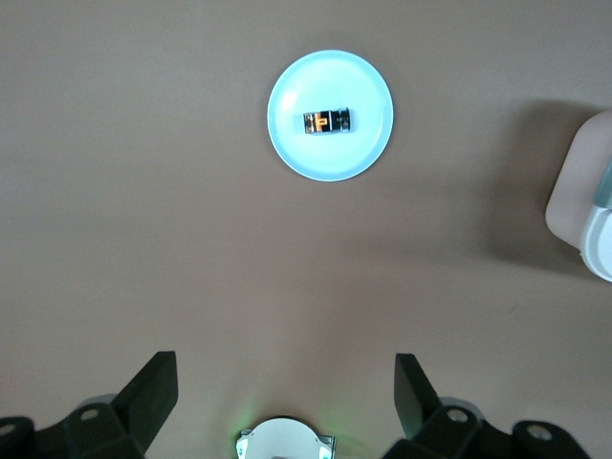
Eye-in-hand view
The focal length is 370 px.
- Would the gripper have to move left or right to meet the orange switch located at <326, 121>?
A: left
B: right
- B: right
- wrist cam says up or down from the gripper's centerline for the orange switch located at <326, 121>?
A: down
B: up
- B: up
